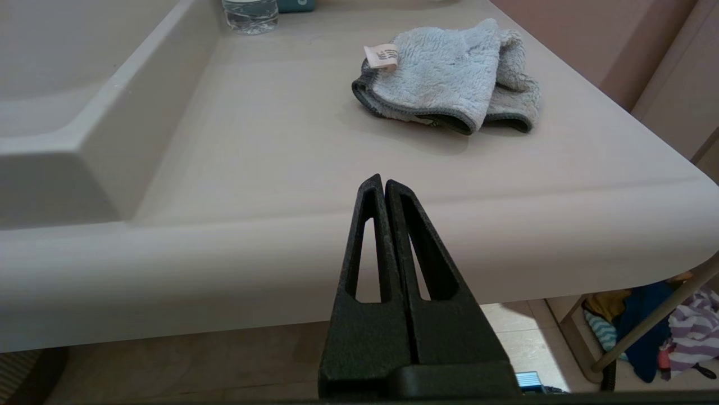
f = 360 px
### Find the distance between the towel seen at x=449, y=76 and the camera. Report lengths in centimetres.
26.4 cm

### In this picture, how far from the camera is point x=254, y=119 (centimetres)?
29.8 cm

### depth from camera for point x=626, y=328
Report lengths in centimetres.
90.4 cm

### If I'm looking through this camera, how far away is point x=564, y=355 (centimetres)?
97.9 cm

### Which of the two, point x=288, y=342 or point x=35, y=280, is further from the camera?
point x=288, y=342

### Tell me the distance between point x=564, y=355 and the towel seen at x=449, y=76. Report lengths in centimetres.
100.1 cm

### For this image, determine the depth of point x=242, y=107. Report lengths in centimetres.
31.2 cm

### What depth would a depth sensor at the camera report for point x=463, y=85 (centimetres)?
25.9 cm

